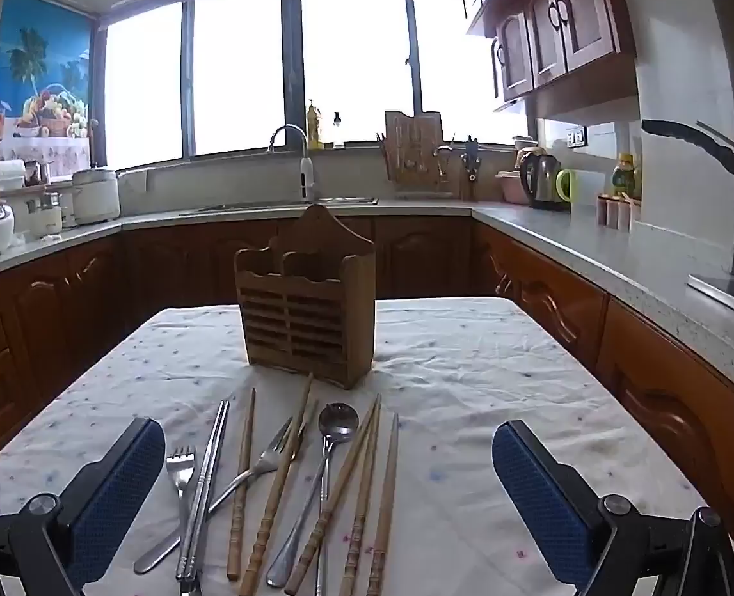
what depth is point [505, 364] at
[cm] Around 45.0 centimeters.
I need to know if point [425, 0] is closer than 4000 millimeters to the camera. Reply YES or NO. YES
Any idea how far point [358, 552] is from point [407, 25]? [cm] approx 233.5 centimeters
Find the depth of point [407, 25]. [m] Depth: 1.812 meters.
